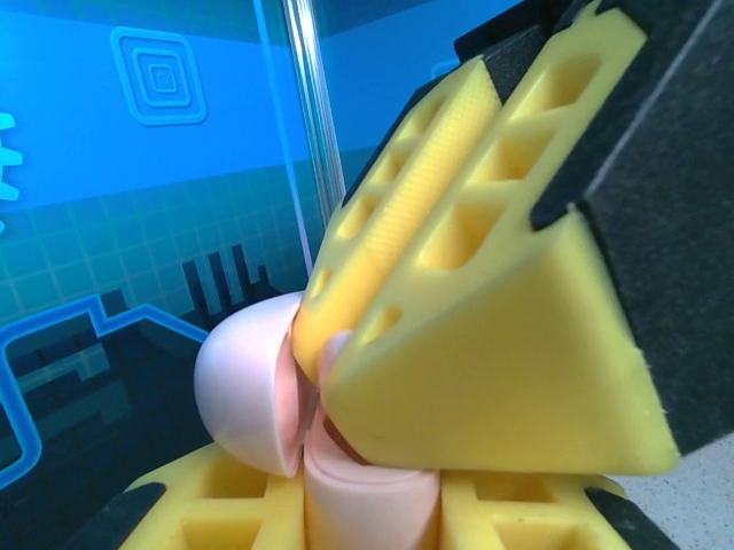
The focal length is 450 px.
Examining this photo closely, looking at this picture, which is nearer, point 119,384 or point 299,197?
point 119,384

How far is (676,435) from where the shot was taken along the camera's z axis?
0.146 ft

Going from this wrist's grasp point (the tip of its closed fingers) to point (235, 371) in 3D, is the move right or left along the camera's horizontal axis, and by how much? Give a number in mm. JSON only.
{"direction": "left", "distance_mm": 20}

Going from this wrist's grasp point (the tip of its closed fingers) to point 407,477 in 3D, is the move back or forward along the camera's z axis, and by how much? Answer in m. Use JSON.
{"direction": "back", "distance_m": 0.033}

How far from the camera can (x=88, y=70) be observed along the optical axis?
1.654 feet

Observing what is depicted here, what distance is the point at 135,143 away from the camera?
1.807 feet

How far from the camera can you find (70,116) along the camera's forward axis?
1.606ft

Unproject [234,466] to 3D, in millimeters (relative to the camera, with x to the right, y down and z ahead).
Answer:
(-20, 29, 67)

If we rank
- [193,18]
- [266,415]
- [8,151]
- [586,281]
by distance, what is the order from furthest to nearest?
[193,18], [8,151], [266,415], [586,281]

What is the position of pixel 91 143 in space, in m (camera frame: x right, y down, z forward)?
(-0.317, -0.150, 0.508)

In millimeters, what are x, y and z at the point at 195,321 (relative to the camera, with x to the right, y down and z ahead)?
(-239, 66, 622)

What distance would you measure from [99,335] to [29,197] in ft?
0.544

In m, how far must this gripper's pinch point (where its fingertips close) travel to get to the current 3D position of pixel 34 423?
0.524

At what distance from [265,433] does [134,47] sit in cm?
63.4

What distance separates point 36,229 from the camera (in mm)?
464

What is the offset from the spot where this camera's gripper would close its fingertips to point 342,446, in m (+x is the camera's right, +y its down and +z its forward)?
(-0.005, -0.008, -0.025)

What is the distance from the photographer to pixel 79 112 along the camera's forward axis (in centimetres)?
49.7

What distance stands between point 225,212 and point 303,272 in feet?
0.629

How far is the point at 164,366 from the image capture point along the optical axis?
58.4 centimetres

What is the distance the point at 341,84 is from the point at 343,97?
0.89 inches

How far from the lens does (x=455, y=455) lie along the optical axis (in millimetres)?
55

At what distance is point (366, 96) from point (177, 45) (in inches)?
11.76

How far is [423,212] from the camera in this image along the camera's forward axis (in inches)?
3.03

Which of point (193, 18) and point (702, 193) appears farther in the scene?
point (193, 18)

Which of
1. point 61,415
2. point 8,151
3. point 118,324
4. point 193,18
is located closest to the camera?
point 8,151

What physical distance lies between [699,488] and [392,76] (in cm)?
67.5

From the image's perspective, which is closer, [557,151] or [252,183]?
[557,151]
